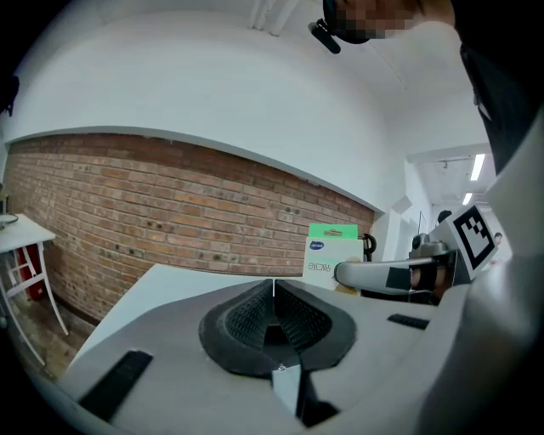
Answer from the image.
the surface at column 155, row 201 vs the surface at column 333, row 117 farther: surface at column 333, row 117
Euclidean the surface at column 242, row 121–the surface at column 193, row 215 (millimetres): 537
the surface at column 194, row 113 observed depth (millimetres): 450
the surface at column 193, row 215 depth (from camera) (millimetres): 606
the surface at column 327, row 251 camera distance (millimetres): 145
